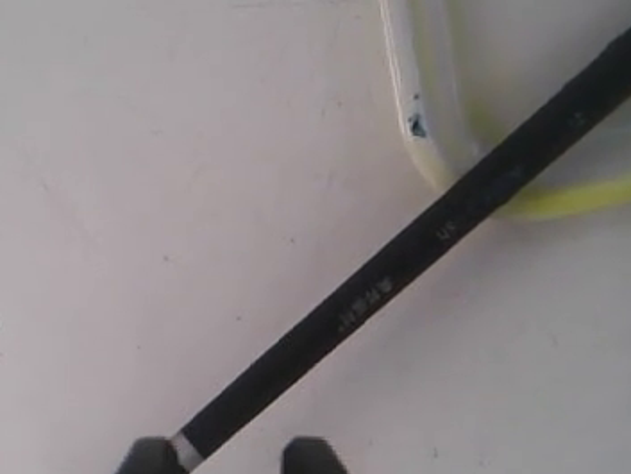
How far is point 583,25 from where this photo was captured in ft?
0.777

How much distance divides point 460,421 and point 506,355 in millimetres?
21

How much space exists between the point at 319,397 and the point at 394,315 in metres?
0.030

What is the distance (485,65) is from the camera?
233mm

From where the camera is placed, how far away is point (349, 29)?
22.9 centimetres

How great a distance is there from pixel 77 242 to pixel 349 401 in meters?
0.083

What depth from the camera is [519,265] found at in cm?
24.0

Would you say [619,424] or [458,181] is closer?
[458,181]

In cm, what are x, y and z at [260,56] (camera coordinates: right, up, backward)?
(-1.4, 4.6, -22.6)

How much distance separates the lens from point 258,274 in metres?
0.229

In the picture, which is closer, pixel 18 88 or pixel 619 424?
pixel 18 88

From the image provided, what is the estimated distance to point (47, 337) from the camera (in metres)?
0.221

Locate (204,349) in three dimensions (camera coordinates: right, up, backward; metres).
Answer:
(-0.029, -0.029, -0.228)

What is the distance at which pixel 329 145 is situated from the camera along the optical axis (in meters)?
0.229

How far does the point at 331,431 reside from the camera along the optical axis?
0.235 m

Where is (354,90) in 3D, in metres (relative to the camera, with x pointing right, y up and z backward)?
(0.010, 0.037, -0.230)

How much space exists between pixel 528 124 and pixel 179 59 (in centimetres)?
8.7

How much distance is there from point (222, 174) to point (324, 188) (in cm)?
2.7

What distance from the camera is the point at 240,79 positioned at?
22.5cm

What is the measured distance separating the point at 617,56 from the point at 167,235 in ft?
0.389
